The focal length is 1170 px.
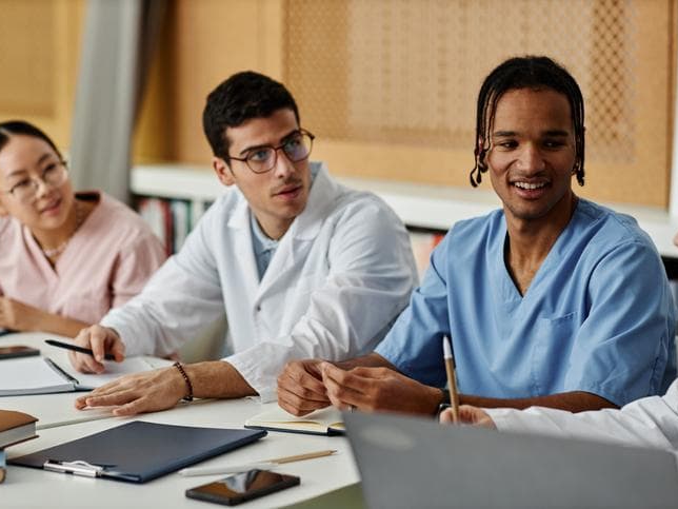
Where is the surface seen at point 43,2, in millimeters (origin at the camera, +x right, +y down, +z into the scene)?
(-1368, -1166, 5434)

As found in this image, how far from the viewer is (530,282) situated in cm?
218

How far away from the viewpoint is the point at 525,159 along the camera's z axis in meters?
2.09

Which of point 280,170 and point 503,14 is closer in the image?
point 280,170

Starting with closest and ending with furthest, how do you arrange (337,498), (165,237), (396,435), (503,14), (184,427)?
(396,435) < (337,498) < (184,427) < (503,14) < (165,237)

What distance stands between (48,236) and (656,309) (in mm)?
1865

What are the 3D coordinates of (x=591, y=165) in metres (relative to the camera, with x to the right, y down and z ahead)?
(0.77, -0.27, 3.57)

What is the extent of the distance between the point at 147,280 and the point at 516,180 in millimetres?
1370

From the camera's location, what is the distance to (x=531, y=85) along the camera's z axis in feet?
6.93

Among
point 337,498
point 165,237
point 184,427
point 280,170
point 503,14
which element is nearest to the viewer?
point 337,498

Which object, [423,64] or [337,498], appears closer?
[337,498]

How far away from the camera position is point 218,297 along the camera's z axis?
9.65 feet

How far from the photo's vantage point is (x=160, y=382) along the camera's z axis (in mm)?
2160

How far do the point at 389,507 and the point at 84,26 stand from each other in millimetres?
4000

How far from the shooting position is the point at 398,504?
51.8 inches

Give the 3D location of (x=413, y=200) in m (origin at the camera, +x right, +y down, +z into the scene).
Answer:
(0.23, -0.17, 3.67)

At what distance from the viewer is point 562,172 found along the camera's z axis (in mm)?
2098

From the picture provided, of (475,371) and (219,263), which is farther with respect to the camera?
(219,263)

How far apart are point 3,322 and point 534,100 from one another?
153cm

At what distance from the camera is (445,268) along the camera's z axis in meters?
2.33

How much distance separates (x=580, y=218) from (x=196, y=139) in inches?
116

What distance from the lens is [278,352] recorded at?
2.31m

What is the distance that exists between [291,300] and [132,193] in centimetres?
220
